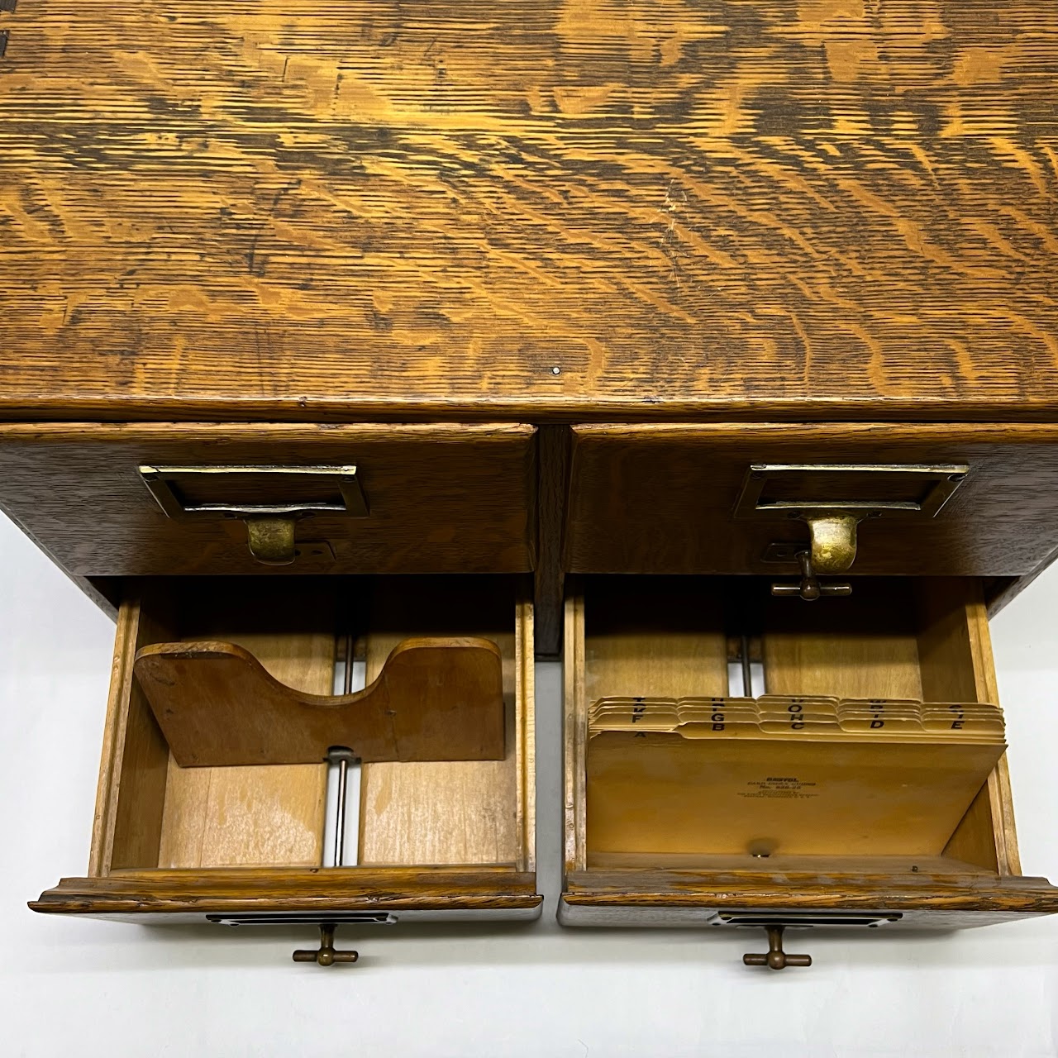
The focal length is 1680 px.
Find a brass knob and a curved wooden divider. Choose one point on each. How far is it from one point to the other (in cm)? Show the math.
Brass knob: pixel (811, 583), depth ≈ 51.3 cm
Curved wooden divider: pixel (306, 724), depth ≈ 57.9 cm
Difference in the image plane ≈ 17.0 cm
Depth difference = 57.9 - 51.3 = 6.6 cm
Straight-line distance = sqrt(difference in the image plane^2 + depth difference^2) = sqrt(17.0^2 + 6.6^2) = 18.2 cm
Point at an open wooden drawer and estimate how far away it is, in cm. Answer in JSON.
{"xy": [284, 804], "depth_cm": 60.8}
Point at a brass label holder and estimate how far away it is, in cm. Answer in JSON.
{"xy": [840, 510], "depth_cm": 49.0}
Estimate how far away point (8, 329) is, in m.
0.455
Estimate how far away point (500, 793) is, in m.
0.608
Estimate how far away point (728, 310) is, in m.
0.461
